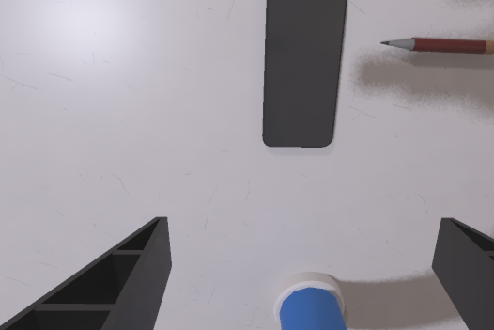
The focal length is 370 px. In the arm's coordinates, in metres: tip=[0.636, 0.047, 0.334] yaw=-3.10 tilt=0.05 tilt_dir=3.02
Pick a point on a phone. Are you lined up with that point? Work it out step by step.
Phone: pixel (301, 66)
Going straight down, the gripper lands at: (256, 76)
Gap right in the picture: about 0.045 m
Gap up in the picture: about 0.011 m
Picture right, in the arm's axes = (cos(yaw), sin(yaw)) = (cos(-3.10), sin(-3.10)) = (-0.999, -0.042)
Picture up, in the arm's axes = (-sin(yaw), cos(yaw)) = (0.042, -0.999)
Move = gap right * picture right + gap up * picture up = 0.045 * (-0.999, -0.042) + 0.011 * (0.042, -0.999) = (-0.044, -0.013) m
Goal = tip + move = (0.636, 0.047) + (-0.044, -0.013) = (0.592, 0.034) m
Distance to move = sqrt((-0.044)^2 + (-0.013)^2) = 0.046 m
Lined up (within 0.02 m)? 0.046 >= 0.02, so no
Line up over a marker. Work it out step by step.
Marker: pixel (445, 45)
Going straight down, the gripper lands at: (256, 76)
Gap right in the picture: about 0.183 m
Gap up in the picture: about 0.030 m
Picture right, in the arm's axes = (cos(yaw), sin(yaw)) = (cos(-3.10), sin(-3.10)) = (-0.999, -0.042)
Picture up, in the arm's axes = (-sin(yaw), cos(yaw)) = (0.042, -0.999)
Move = gap right * picture right + gap up * picture up = 0.183 * (-0.999, -0.042) + 0.030 * (0.042, -0.999) = (-0.182, -0.038) m
Goal = tip + move = (0.636, 0.047) + (-0.182, -0.038) = (0.454, 0.009) m
Distance to move = sqrt((-0.182)^2 + (-0.038)^2) = 0.186 m
Lined up to begin with (within 0.02 m)? 0.186 >= 0.02, so no
